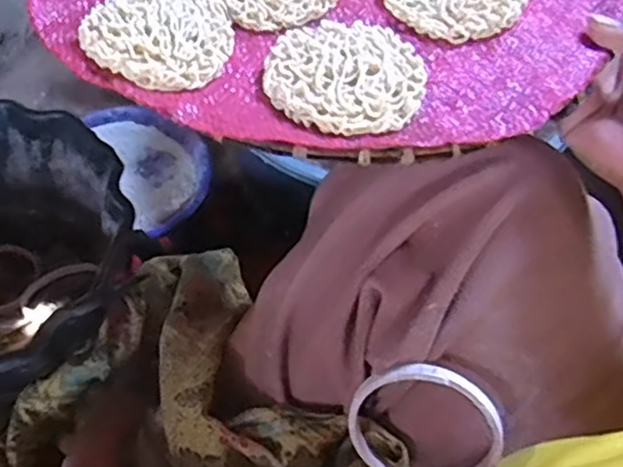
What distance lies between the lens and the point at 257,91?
0.317m

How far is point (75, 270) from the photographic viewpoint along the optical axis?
67.8cm

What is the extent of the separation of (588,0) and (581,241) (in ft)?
0.460

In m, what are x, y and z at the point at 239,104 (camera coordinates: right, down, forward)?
(-0.036, -0.063, 0.310)

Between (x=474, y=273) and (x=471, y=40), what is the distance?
0.436 ft

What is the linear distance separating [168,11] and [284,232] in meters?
0.452

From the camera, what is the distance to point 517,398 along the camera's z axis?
0.414m

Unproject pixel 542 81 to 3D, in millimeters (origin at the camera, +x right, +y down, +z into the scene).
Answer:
(110, -76, 336)

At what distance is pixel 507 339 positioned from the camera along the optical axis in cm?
41.0

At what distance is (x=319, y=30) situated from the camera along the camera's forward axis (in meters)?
0.334

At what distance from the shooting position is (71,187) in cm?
65.8

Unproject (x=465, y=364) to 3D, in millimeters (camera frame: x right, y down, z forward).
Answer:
(88, 77, 412)

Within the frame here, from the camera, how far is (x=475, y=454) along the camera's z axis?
1.391 ft

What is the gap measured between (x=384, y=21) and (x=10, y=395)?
18.86 inches

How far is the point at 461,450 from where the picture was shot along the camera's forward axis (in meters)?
0.425

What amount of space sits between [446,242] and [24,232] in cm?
51.7

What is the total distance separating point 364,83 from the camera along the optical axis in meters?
0.315
